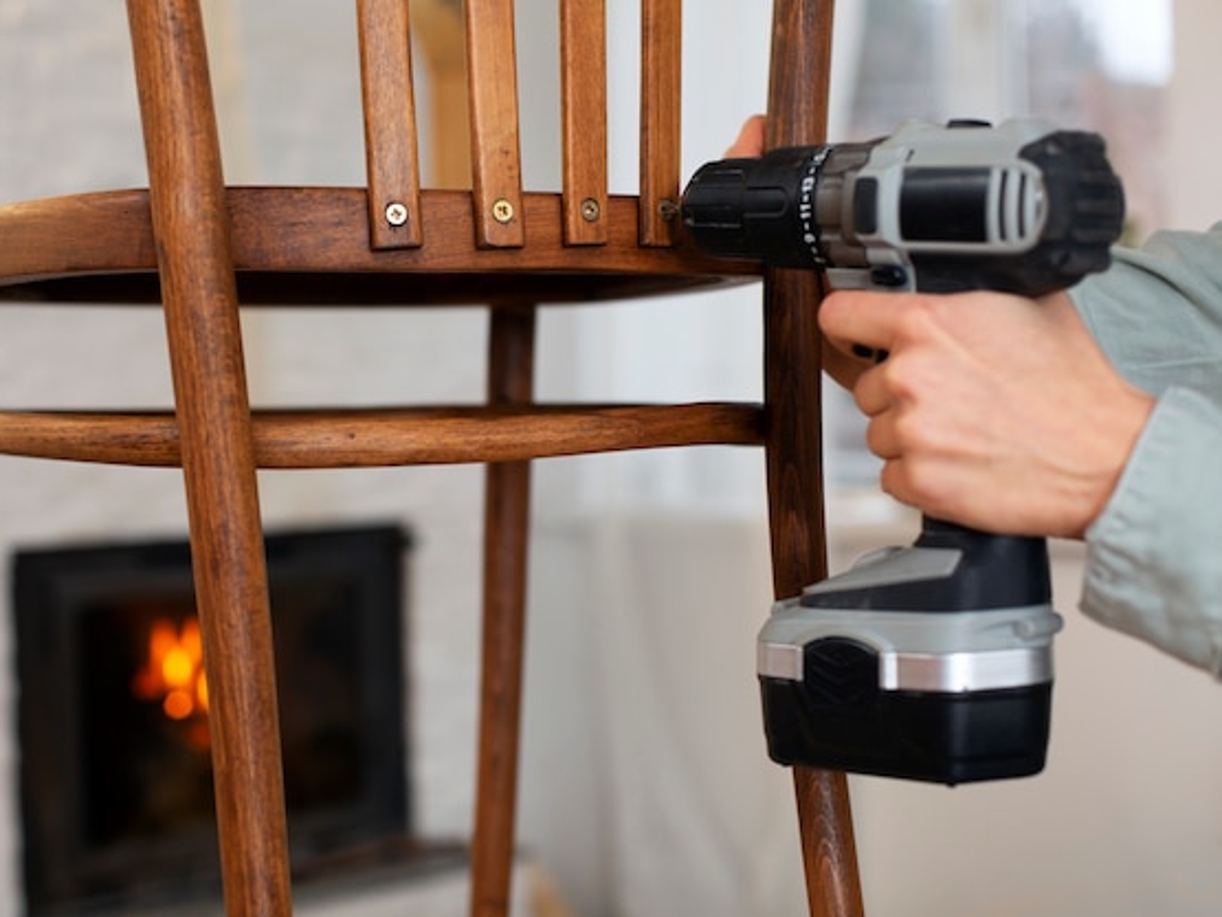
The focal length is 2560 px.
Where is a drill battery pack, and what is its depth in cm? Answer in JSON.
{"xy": [917, 663], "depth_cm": 93.5}
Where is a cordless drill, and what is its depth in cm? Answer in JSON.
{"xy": [952, 588], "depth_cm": 93.4}
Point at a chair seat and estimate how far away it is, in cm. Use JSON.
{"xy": [293, 253], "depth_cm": 96.8}
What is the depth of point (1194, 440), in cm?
91.1
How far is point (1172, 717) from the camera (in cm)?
144.7
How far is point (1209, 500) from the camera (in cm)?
90.1
